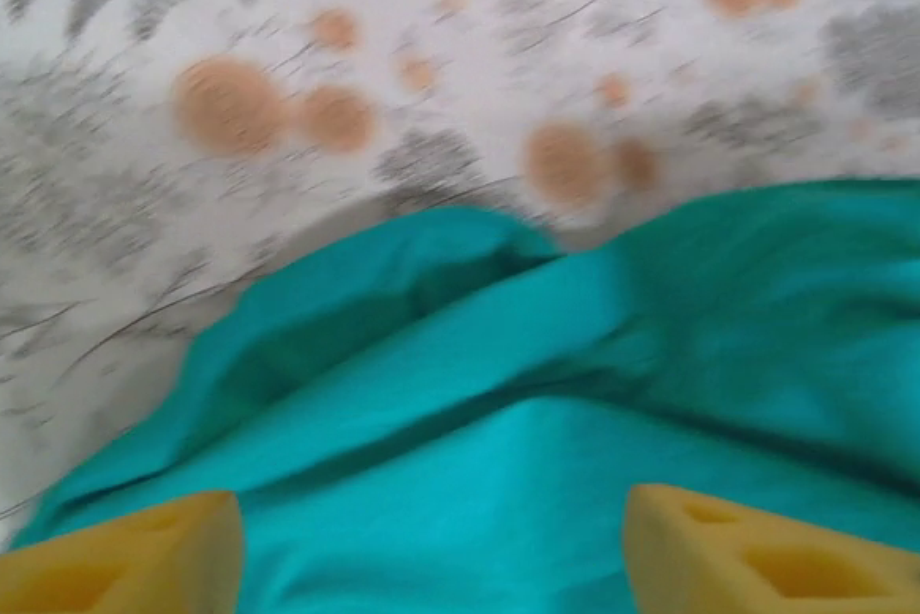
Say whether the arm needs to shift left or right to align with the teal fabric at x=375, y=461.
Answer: left
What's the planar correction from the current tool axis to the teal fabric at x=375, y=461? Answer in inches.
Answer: 0.7 inches to the left, then 2.6 inches down
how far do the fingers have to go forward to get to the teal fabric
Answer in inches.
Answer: 3.4 inches
